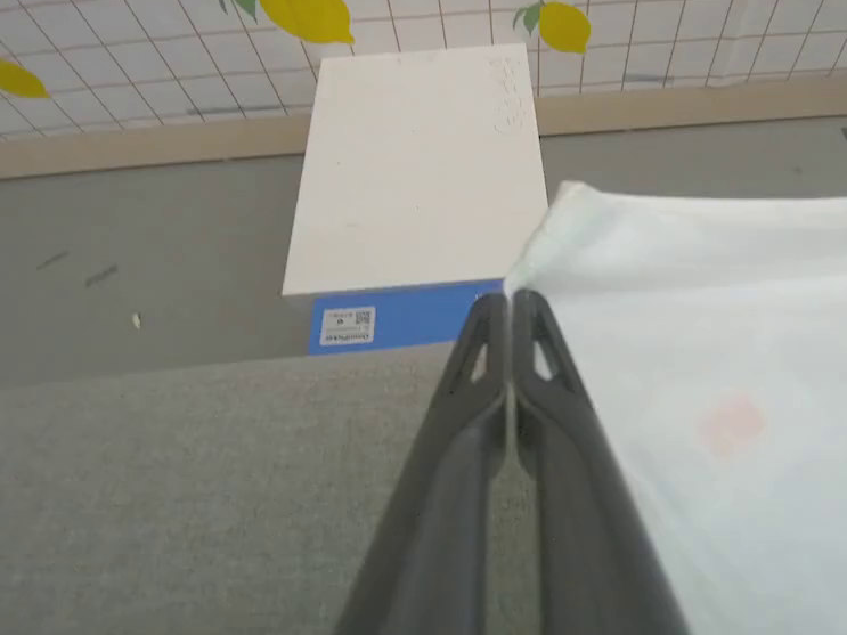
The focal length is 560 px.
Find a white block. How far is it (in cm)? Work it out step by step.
Position in the image: (418, 164)
Endpoints: (296, 208), (544, 189)
Span in pixels = sqrt((544 - 296)**2 + (208 - 189)**2) = 249 px
Real span ~ 22.5 cm
Distance = focal length * real span / span in pixels = 560 * 22.5 / 249 = 50.6 cm
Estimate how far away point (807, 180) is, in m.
0.674
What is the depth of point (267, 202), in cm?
70.6
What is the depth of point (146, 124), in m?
0.672
